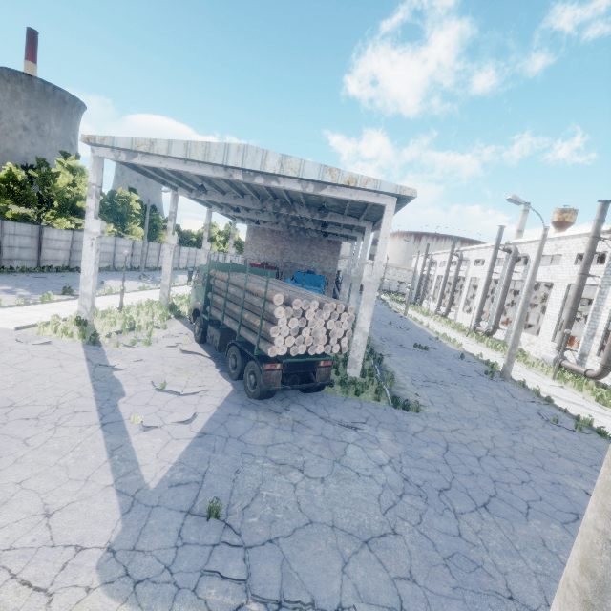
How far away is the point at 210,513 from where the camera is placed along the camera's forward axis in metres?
5.25

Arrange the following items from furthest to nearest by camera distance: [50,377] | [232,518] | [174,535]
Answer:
[50,377] > [232,518] > [174,535]

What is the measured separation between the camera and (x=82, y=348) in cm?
1147

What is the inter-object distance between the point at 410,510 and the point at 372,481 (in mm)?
952

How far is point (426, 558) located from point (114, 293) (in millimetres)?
23519

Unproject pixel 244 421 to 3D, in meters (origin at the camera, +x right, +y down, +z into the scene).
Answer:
(-1.69, 3.24, 8.54)

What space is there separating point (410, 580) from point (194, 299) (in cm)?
1323

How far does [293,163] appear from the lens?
41.0 ft

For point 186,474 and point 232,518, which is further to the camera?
point 186,474

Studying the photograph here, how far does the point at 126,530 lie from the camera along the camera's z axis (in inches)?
190

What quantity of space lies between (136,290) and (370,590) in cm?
2514

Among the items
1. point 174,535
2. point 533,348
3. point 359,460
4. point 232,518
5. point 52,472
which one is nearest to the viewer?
point 174,535

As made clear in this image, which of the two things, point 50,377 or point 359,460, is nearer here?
point 359,460

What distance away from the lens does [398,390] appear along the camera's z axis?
1306 cm

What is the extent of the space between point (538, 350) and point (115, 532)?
33.3 meters

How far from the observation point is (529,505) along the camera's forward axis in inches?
282

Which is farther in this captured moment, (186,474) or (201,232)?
(201,232)

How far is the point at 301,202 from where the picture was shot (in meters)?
19.8

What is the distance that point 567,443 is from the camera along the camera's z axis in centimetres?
1091

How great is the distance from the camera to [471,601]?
184 inches

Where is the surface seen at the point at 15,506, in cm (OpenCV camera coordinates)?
(-463, 321, 488)

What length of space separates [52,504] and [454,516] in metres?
7.52

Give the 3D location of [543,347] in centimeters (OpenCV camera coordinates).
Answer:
(2122, 370, 2722)
